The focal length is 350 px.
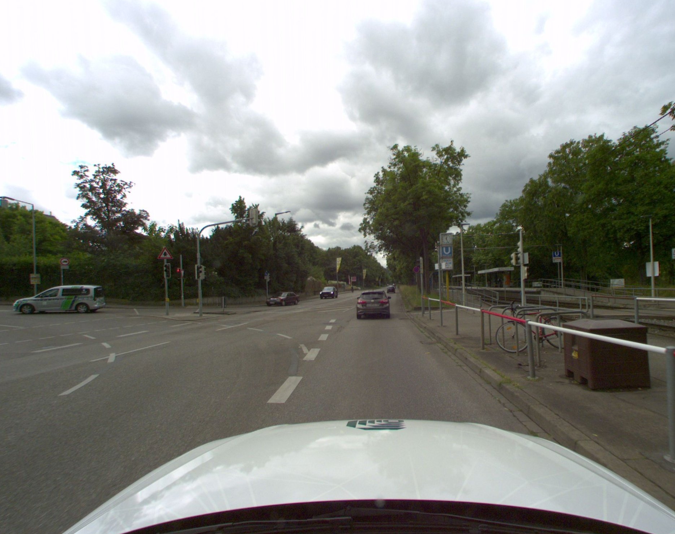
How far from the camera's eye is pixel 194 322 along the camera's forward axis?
19.2m

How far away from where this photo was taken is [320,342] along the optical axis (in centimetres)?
1034

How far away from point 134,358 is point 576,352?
373 inches

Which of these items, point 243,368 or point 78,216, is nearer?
point 243,368

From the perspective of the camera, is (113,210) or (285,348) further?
(113,210)

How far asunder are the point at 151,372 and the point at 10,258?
35.5 meters

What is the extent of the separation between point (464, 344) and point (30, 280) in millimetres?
37577

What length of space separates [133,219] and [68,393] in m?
31.8

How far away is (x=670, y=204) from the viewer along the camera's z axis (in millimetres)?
20203

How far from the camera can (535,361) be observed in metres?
5.90

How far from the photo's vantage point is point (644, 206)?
2196 centimetres

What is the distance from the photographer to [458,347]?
7.94 meters

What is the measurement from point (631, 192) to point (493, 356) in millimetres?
25594

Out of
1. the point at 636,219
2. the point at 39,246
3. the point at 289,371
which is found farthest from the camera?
the point at 39,246

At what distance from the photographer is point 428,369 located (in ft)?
21.4

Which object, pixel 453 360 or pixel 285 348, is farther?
pixel 285 348

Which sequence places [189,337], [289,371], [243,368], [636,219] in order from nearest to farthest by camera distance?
[289,371]
[243,368]
[189,337]
[636,219]

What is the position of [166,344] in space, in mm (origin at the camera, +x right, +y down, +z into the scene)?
(-5180, 2377, 11253)

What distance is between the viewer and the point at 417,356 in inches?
307

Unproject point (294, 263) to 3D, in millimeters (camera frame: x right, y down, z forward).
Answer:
(-5787, -440, 49711)

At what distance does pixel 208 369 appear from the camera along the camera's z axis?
714 centimetres

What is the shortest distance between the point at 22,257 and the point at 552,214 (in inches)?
2236

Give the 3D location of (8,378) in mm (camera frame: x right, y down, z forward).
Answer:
(-6324, 2152, 7358)
